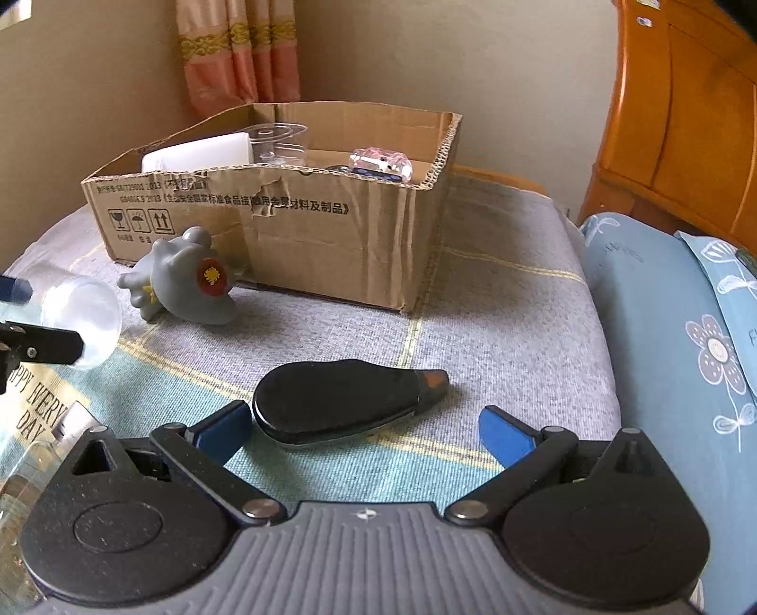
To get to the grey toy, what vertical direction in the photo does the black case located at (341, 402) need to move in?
Up.

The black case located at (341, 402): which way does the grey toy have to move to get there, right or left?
Right.

